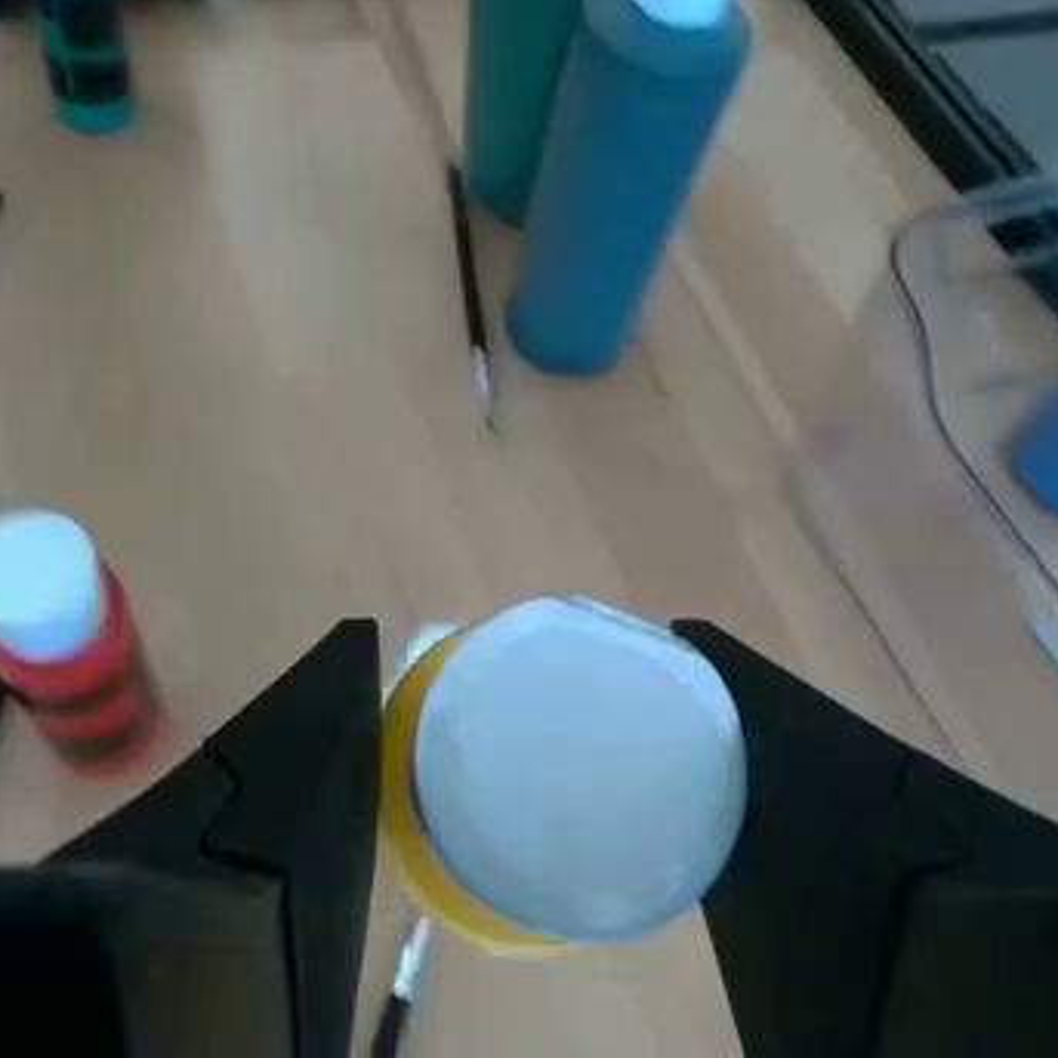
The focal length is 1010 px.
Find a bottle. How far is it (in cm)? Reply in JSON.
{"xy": [575, 778], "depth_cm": 7.7}
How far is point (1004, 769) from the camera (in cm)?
32.0
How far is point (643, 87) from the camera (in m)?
0.274
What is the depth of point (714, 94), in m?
0.278
